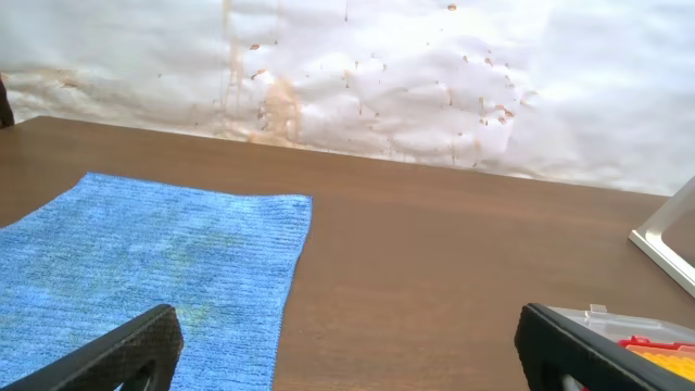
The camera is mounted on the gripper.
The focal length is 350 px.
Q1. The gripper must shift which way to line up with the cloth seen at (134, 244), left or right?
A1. left

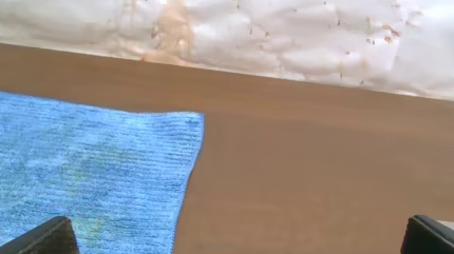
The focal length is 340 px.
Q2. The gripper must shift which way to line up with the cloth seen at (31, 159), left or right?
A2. left

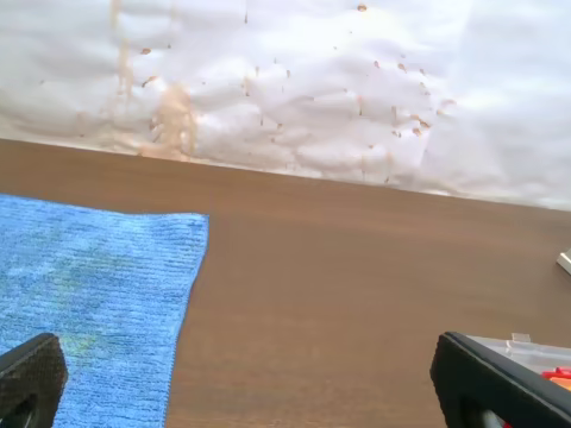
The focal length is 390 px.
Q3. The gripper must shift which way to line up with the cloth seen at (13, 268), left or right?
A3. left

